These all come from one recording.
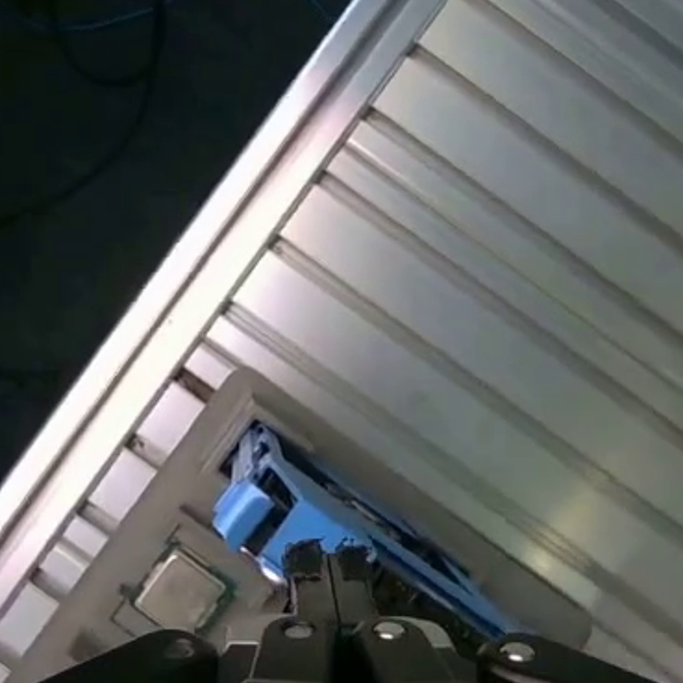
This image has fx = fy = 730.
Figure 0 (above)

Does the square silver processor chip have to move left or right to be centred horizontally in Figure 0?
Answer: Right
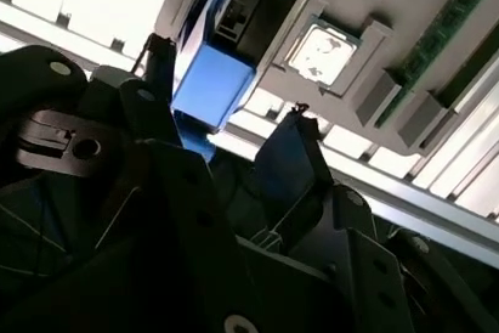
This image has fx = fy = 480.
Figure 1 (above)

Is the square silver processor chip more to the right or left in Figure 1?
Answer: Right
